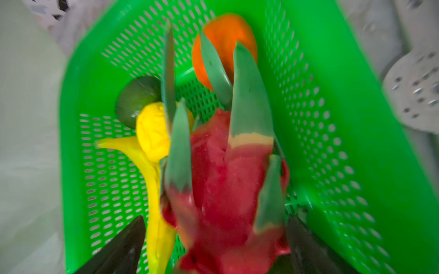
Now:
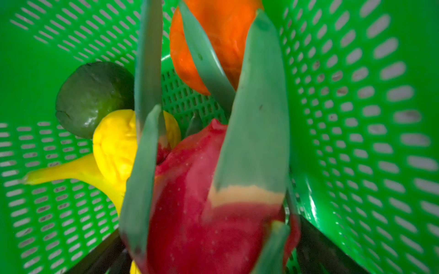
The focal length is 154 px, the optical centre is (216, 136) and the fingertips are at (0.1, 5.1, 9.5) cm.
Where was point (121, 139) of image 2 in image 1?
[154, 117]
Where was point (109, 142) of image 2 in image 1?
[146, 120]
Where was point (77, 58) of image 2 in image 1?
[131, 74]
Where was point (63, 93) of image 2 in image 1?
[122, 94]
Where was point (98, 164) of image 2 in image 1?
[138, 137]
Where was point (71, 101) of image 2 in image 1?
[126, 99]
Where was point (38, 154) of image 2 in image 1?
[102, 136]
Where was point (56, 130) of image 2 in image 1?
[113, 122]
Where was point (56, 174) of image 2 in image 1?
[112, 143]
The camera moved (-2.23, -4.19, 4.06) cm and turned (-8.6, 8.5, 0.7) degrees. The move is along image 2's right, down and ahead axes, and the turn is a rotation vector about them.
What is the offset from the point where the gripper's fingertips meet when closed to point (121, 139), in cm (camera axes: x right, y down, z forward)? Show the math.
Match in image 1: (154, 117)
Lens distortion: small
Corrected for the turn = (154, 117) rotated by (8.6, -8.5, -0.7) degrees = (123, 91)
Disparity in y = 91 - 139 = -48 px
Pixels from centre = 91 - 136 = -45 px
Depth = (focal length * move down - pixels from centre * move ahead) / disparity = (154 * (-4.19) - (-45) * 4.06) / (-48) = (-645.26 - (-182.7)) / (-48) = -462.56 / (-48) = 9.6 cm
Right of the camera = (x - centre x) * depth / focal length = (121 - 216) * 9.6 / 154 = -5.9 cm
Down from the camera = (y - centre y) * depth / focal length = (139 - 136) * 9.6 / 154 = 0.2 cm
Offset = (right, down, depth) - fingertips = (-5.9, 0.2, 9.6) - (0.1, 5.1, 9.5) = (-6.0, -4.9, 0.1) cm
Between the fingers? no
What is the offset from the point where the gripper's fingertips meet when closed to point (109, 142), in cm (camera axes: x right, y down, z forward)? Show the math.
Match in image 1: (146, 120)
Lens distortion: small
Corrected for the turn = (146, 120) rotated by (8.6, -8.5, -0.7) degrees = (113, 95)
Disparity in y = 95 - 142 = -47 px
Pixels from centre = 95 - 136 = -41 px
Depth = (focal length * move down - pixels from centre * move ahead) / disparity = (154 * (-4.19) - (-41) * 4.06) / (-47) = (-645.26 - (-166.46)) / (-47) = -478.8 / (-47) = 10.2 cm
Right of the camera = (x - centre x) * depth / focal length = (109 - 216) * 10.2 / 154 = -7.1 cm
Down from the camera = (y - centre y) * depth / focal length = (142 - 136) * 10.2 / 154 = 0.4 cm
Offset = (right, down, depth) - fingertips = (-7.1, 0.4, 10.2) - (0.1, 5.1, 9.5) = (-7.2, -4.7, 0.7) cm
Between the fingers? no
